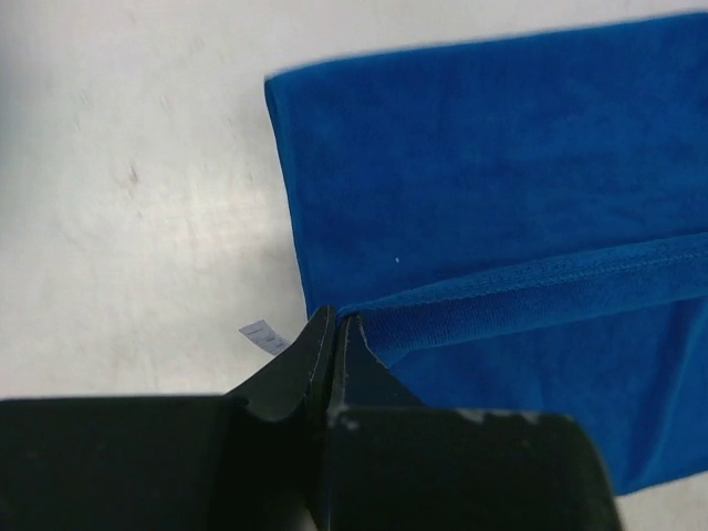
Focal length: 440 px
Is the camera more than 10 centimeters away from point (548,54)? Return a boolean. true
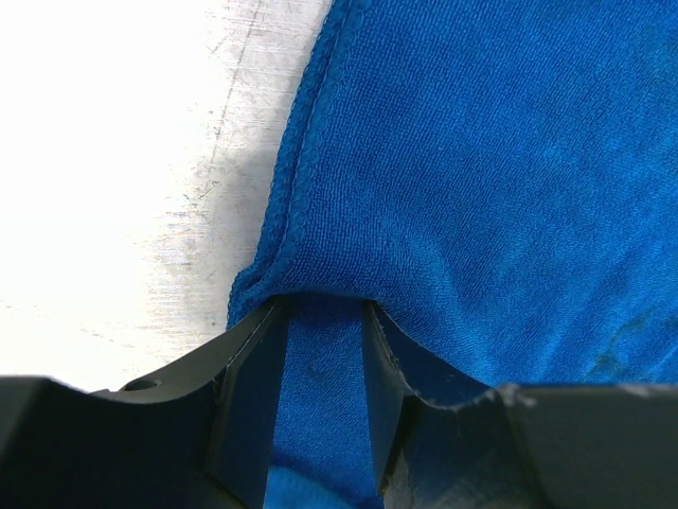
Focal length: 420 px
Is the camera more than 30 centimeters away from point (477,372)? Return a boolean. false
